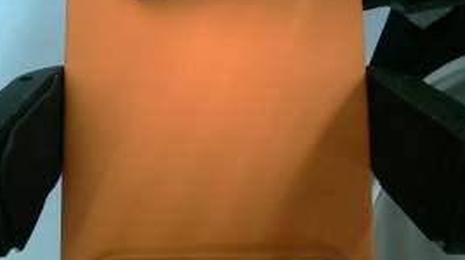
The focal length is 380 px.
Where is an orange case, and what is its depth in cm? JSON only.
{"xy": [217, 170], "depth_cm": 8.5}
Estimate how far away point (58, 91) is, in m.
0.084
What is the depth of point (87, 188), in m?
0.085
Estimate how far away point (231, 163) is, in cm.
8.5
